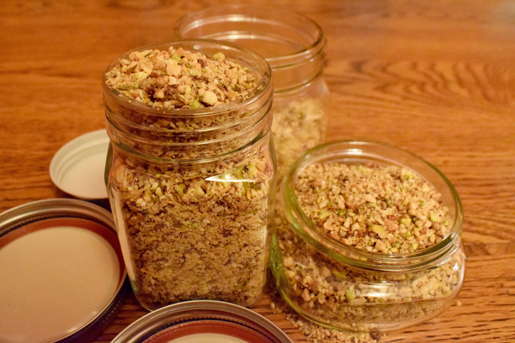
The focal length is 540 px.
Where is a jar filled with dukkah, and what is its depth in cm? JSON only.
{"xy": [192, 169], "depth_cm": 24.0}
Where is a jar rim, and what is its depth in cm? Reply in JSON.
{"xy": [359, 253], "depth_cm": 25.7}
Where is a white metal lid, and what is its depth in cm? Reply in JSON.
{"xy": [82, 166], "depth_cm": 37.2}
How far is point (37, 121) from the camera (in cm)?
40.5
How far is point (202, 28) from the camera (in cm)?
37.4
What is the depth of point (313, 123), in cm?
35.1
